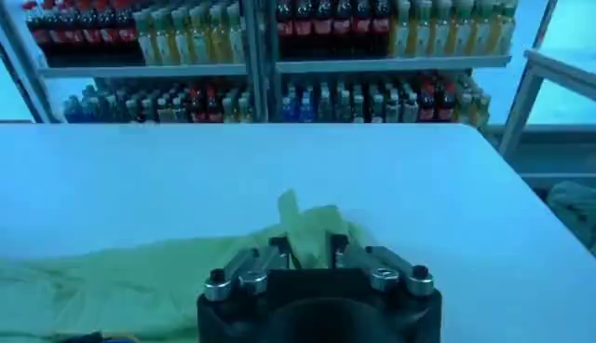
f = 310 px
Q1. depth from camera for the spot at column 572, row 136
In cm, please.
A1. 192.2cm.

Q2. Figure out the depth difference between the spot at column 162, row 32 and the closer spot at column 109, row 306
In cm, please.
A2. 91.5cm.

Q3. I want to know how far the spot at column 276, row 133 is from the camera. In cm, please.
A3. 55.3cm.

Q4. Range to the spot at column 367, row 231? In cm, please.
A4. 34.3cm.

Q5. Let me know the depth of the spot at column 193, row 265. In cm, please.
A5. 30.7cm.

